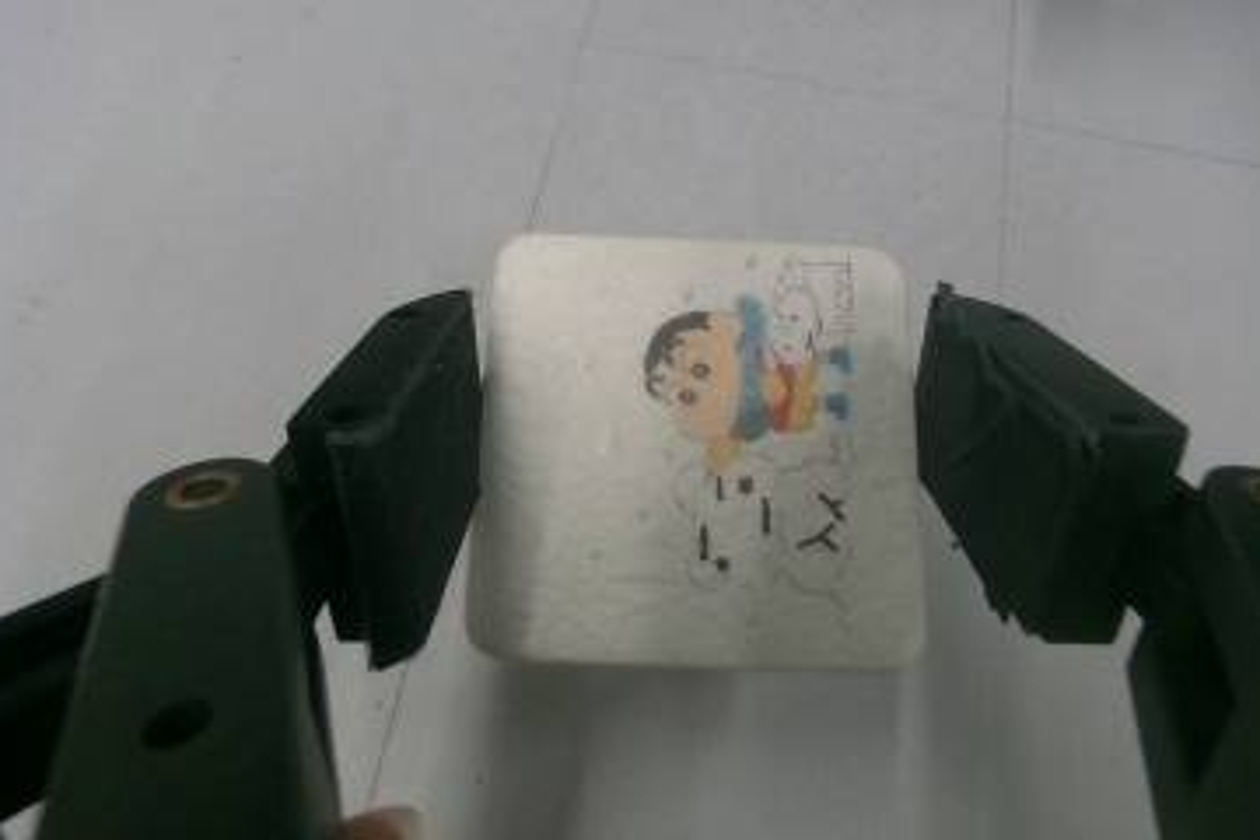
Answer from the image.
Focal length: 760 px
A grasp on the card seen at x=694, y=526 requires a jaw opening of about 2 inches.
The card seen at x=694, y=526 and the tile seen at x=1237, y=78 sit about 7 inches from each other.
